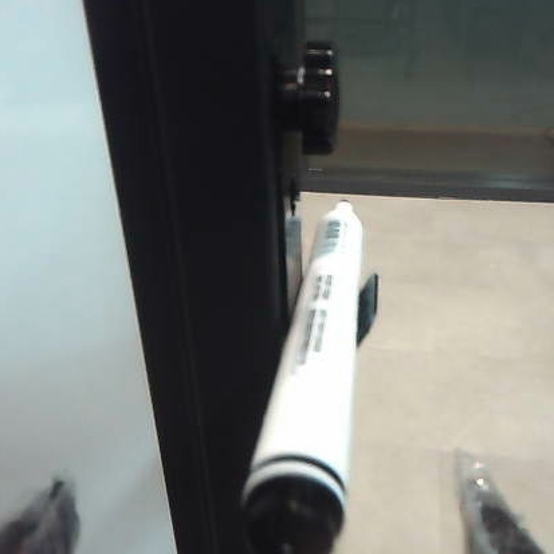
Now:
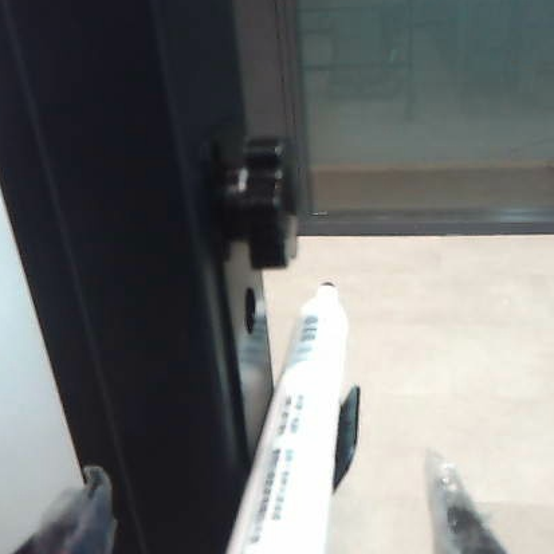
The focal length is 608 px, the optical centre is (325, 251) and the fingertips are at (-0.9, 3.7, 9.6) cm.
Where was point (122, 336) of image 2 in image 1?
[198, 203]
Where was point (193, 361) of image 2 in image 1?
[255, 227]
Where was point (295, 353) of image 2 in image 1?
[322, 247]
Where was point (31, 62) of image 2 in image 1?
out of view
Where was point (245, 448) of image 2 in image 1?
[286, 308]
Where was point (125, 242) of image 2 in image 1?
[209, 120]
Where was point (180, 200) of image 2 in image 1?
[258, 86]
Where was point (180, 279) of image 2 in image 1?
[250, 155]
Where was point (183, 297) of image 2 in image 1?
[251, 171]
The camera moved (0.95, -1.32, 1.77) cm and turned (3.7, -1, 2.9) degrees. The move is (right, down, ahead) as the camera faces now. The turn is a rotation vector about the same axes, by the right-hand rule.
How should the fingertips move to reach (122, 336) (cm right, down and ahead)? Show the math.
Match in image 1: (198, 203)
Lens distortion: small
With the camera's turn undone = (198, 203) rotated by (-3.7, 1, -2.9) degrees = (208, 249)
Disparity in y = 249 - 336 = -87 px
Pixels from centre = 249 - 251 = -2 px
Depth = (focal length * move down - pixels from centre * move ahead) / disparity = (608 * (-1.32) - (-2) * 1.77) / (-87) = (-802.56 - (-3.54)) / (-87) = -799.02 / (-87) = 9.2 cm
Right of the camera = (x - centre x) * depth / focal length = (122 - 325) * 9.2 / 608 = -3.1 cm
Down from the camera = (y - centre y) * depth / focal length = (336 - 251) * 9.2 / 608 = 1.3 cm
Offset = (right, down, depth) - fingertips = (-3.1, 1.3, 9.2) - (-0.9, 3.7, 9.6) = (-2.2, -2.4, -0.4) cm
Between the fingers? no
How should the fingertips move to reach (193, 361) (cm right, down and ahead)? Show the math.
Match in image 1: (255, 227)
Lens distortion: small
With the camera's turn undone = (255, 227) rotated by (-3.7, 1, -2.9) degrees = (266, 270)
Disparity in y = 270 - 361 = -91 px
Pixels from centre = 270 - 251 = 19 px
Depth = (focal length * move down - pixels from centre * move ahead) / disparity = (608 * (-1.32) - 19 * 1.77) / (-91) = (-802.56 - 33.63) / (-91) = -836.19 / (-91) = 9.2 cm
Right of the camera = (x - centre x) * depth / focal length = (193 - 325) * 9.2 / 608 = -2.0 cm
Down from the camera = (y - centre y) * depth / focal length = (361 - 251) * 9.2 / 608 = 1.7 cm
Offset = (right, down, depth) - fingertips = (-2.0, 1.7, 9.2) - (-0.9, 3.7, 9.6) = (-1.1, -2.0, -0.4) cm
Between the fingers? no
